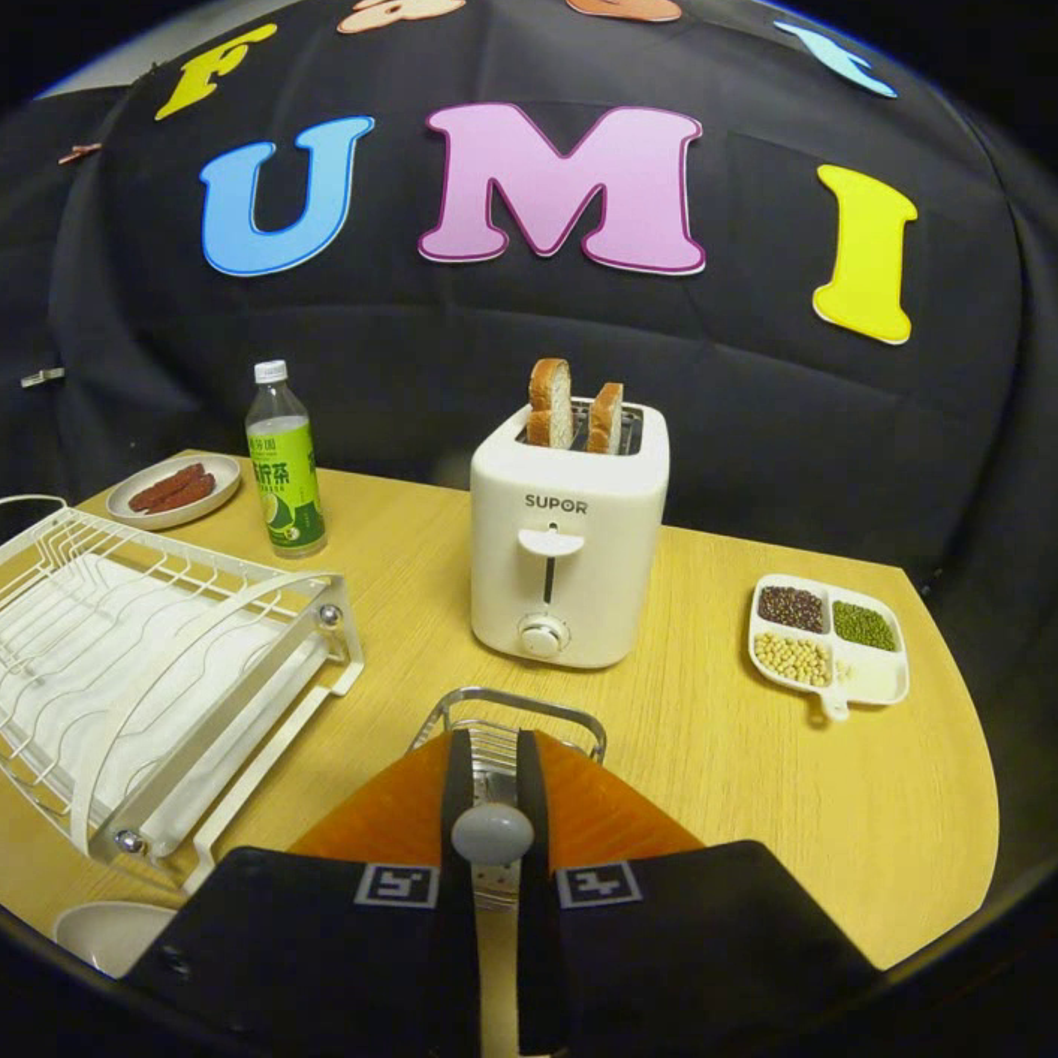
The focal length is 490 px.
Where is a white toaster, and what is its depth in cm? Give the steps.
Location: (564, 543)
Endpoints: (472, 523), (657, 540)
Apparent size = √((657 - 472)² + (540 - 523)²) = 186 px
Actual size ≈ 11.3 cm
Distance = focal length · actual size / apparent size = 490 · 11.3 / 186 = 29.8 cm
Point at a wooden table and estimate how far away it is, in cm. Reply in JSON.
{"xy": [849, 819], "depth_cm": 20.1}
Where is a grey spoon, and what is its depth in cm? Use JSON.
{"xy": [490, 832], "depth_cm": 8.2}
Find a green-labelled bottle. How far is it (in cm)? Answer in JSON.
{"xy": [285, 467], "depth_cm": 40.3}
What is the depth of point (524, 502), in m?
0.279
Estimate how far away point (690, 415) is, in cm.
56.7
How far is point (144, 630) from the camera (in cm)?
31.9
